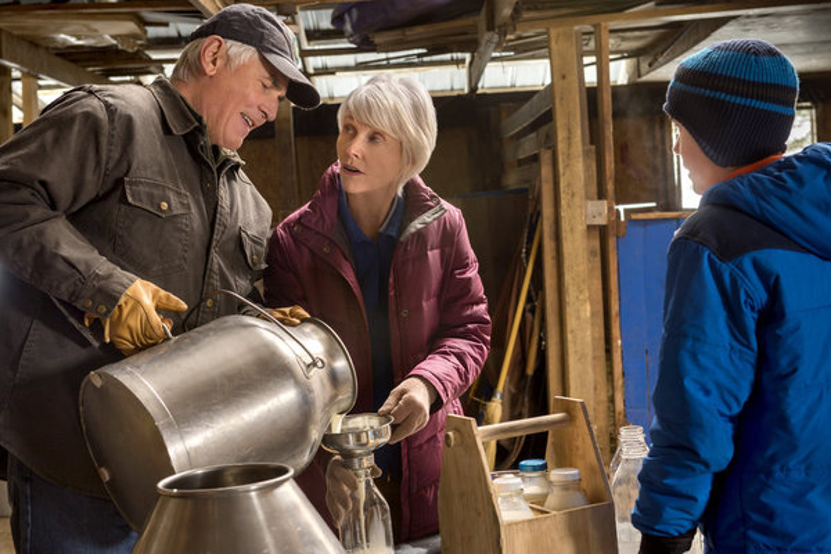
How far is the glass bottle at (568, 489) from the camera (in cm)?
168.3
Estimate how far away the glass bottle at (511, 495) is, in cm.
165.8
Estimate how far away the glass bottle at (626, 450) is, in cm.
187.8
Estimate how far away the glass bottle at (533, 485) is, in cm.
175.8
